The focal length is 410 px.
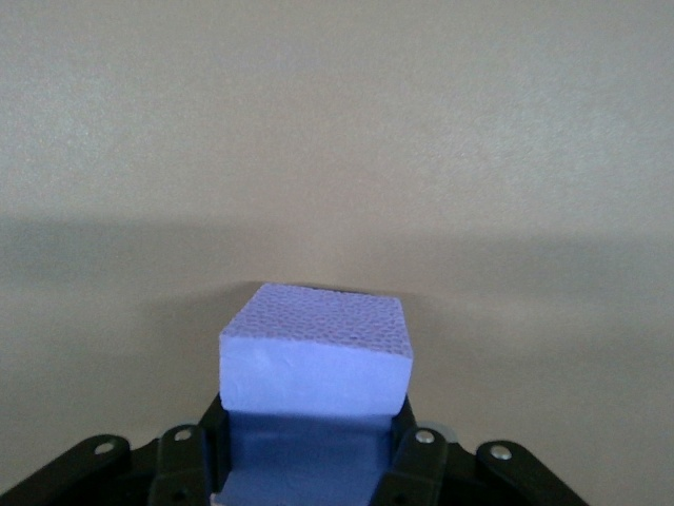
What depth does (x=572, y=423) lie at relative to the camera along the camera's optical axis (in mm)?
217

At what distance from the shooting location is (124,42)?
6.88 inches

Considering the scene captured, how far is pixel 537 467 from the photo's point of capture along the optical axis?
102 millimetres

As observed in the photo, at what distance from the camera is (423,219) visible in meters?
0.195

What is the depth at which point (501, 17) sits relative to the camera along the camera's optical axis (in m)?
0.183

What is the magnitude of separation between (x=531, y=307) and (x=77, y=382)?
0.227 meters

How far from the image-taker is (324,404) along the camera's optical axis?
0.129 metres

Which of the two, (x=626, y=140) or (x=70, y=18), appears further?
(x=626, y=140)

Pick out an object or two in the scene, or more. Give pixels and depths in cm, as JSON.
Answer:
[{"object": "purple block", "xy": [315, 354], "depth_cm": 12.6}]

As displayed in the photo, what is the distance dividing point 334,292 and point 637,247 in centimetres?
15.6

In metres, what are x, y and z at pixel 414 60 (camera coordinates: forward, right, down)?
(0.184, 0.033, -0.089)

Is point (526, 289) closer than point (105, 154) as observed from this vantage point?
No

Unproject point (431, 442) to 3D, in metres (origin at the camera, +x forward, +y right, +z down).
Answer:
(0.113, 0.025, 0.051)

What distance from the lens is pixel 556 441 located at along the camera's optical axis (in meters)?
0.218

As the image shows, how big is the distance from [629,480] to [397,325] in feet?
0.609

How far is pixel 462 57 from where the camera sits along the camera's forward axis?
185 millimetres

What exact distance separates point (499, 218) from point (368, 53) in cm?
9.9
